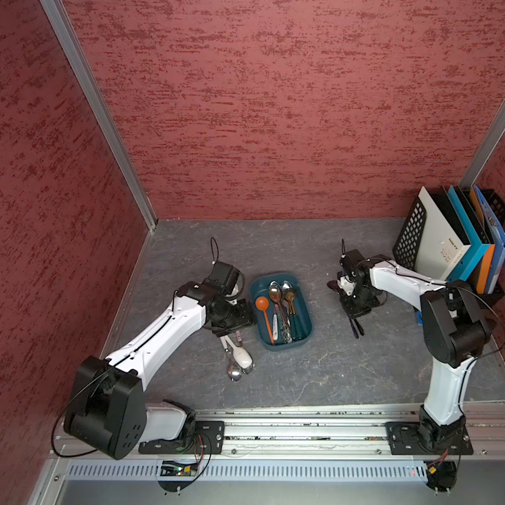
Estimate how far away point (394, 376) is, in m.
0.855
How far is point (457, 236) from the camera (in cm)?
77.5
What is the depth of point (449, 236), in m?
0.797
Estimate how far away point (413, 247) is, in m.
0.980
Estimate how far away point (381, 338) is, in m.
0.927
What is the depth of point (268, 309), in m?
0.981
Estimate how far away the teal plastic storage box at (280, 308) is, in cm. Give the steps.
Physical span ≈ 23.8 cm
Edges: (272, 271), (289, 346)
Span in the image = √((289 − 272)² + (346 − 271)²) = 77 px
Focal length ≈ 300 px
Distance = focal length × physical span / span in the image = 300 × 23.8 / 77 = 92.7 cm
